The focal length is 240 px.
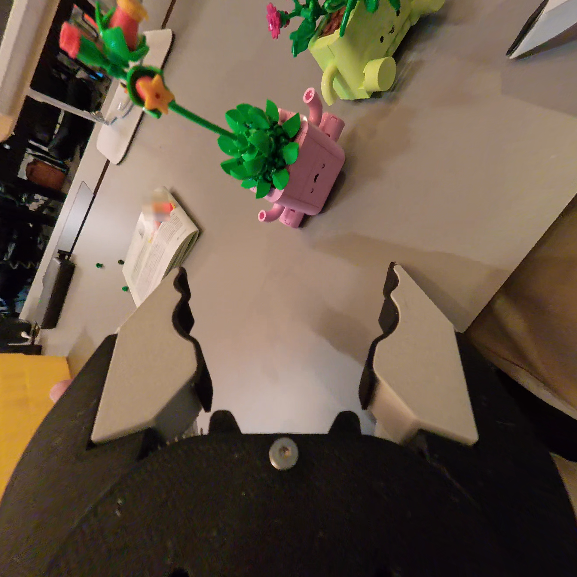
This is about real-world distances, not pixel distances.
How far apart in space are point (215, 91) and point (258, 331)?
0.289 m

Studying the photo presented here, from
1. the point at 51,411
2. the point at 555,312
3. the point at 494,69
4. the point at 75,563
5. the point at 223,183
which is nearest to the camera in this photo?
the point at 75,563

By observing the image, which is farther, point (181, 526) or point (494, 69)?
point (494, 69)

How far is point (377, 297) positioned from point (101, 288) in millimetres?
411

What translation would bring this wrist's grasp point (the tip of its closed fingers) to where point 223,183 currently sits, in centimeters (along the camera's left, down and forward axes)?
(6.7, -9.4, 9.7)

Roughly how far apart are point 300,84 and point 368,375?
0.247 m

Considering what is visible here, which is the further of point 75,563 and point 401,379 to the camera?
point 401,379

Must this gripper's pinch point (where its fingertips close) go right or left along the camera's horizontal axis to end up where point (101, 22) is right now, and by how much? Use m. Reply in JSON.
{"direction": "left", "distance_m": 0.057}

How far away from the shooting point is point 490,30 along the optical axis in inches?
5.41

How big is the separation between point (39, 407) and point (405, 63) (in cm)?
52.8

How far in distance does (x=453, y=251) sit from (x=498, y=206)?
1.15 inches

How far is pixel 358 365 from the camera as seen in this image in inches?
5.85

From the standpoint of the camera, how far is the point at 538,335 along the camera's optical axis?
0.366ft

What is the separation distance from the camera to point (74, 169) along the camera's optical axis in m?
2.869

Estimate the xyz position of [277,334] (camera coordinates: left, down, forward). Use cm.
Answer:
(0.8, 3.5, 18.4)

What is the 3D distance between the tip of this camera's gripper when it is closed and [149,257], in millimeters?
213

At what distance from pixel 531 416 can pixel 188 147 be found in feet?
1.243

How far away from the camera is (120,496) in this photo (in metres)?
0.044

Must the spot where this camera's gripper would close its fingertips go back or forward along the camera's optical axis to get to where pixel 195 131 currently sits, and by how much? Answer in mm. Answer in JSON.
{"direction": "forward", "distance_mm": 144}

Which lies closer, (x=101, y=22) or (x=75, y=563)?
(x=75, y=563)

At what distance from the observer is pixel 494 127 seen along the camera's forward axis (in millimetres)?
130

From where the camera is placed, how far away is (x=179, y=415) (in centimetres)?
6.4

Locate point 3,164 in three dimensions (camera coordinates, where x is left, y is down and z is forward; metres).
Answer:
(1.439, -0.625, 1.221)

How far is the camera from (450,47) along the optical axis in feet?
0.485

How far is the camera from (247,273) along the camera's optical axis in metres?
0.212

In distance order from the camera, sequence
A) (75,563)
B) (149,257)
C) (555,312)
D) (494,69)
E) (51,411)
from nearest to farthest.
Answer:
(75,563) → (51,411) → (555,312) → (494,69) → (149,257)

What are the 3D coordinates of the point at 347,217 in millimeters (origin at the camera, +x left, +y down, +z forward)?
(-41, -49, 168)
